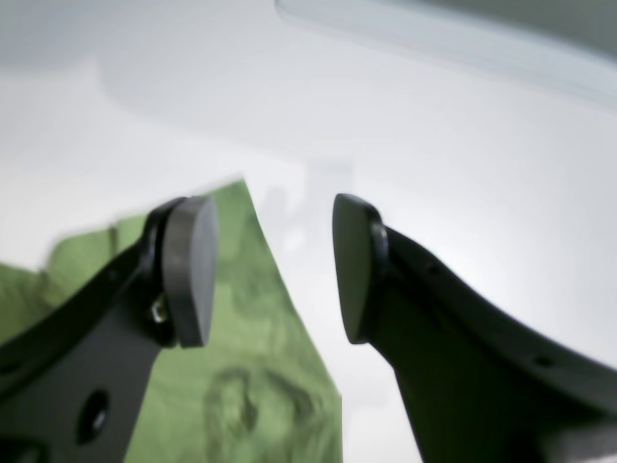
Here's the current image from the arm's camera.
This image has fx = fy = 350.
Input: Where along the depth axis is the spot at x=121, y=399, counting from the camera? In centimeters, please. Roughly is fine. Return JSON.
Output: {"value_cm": 7}
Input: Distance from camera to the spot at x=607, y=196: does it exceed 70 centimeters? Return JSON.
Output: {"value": false}
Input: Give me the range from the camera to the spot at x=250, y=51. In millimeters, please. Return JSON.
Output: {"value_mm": 335}
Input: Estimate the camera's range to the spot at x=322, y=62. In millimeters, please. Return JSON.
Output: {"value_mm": 347}
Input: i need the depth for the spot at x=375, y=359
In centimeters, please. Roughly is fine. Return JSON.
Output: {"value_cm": 28}
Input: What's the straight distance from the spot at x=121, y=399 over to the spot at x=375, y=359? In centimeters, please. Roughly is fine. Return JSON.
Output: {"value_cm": 24}
